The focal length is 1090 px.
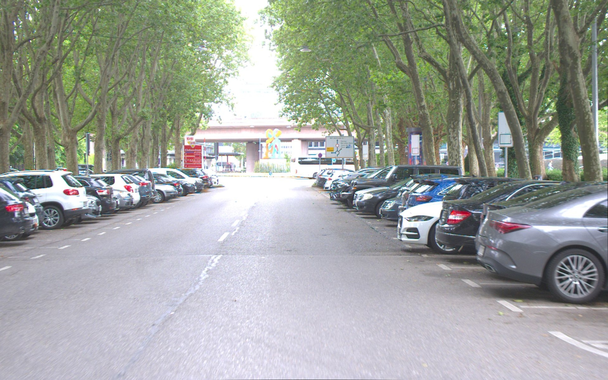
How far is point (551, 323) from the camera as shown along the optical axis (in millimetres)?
11179

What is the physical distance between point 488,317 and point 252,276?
16.7ft

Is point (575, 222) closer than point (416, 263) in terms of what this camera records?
Yes

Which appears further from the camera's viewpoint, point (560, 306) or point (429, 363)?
point (560, 306)

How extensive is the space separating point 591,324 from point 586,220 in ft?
6.47

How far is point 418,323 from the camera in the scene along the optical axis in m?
11.0

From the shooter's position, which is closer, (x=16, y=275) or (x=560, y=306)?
(x=560, y=306)

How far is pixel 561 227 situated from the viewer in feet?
41.8

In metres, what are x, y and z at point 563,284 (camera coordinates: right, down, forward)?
(3.05, 1.15, 12.66)

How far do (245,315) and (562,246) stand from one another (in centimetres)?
390

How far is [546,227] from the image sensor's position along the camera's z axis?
1281 centimetres

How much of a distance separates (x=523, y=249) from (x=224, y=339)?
4465mm

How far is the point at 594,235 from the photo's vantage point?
495 inches

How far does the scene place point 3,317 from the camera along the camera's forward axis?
11.6 metres

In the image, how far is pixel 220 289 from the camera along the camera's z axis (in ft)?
45.3

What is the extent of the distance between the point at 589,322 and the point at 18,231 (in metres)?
15.0

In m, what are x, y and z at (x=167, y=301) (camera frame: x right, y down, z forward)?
(-1.57, 1.34, 12.64)

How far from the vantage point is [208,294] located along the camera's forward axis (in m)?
13.3

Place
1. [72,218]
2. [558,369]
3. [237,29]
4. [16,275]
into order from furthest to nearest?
[237,29] → [72,218] → [16,275] → [558,369]

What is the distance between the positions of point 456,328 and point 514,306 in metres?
1.86

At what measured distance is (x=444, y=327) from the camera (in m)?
10.7

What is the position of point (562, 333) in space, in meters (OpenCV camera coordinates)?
(2.49, 1.40, 10.37)

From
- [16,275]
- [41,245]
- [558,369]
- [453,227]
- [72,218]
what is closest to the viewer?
[558,369]
